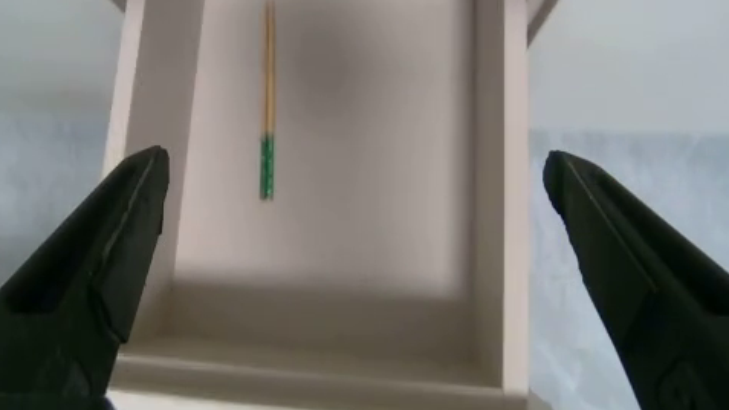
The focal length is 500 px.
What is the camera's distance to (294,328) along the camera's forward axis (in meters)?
0.529

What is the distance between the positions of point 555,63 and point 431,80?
140mm

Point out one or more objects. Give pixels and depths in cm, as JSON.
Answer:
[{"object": "drawer", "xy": [491, 178], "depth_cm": 44.7}]

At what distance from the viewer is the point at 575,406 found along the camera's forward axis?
2.807 ft

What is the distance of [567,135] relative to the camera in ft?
2.828

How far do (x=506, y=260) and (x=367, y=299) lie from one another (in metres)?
0.178

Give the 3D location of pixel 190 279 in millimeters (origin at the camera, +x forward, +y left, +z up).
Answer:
(538, 191, -81)

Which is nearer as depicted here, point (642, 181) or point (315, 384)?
point (315, 384)

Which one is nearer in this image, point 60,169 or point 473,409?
point 473,409

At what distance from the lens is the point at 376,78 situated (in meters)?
0.538

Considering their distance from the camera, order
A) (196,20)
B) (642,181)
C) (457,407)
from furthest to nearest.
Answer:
(642,181), (196,20), (457,407)

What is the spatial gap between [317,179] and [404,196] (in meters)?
0.095

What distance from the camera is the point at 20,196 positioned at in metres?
0.899

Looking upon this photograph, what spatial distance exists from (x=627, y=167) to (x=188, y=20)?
0.719 metres

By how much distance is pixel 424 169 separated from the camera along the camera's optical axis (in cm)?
53.4

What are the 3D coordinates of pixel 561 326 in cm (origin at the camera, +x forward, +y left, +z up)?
(85.6, -32.0, -19.7)

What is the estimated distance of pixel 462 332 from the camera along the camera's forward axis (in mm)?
520

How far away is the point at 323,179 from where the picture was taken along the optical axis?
540 millimetres
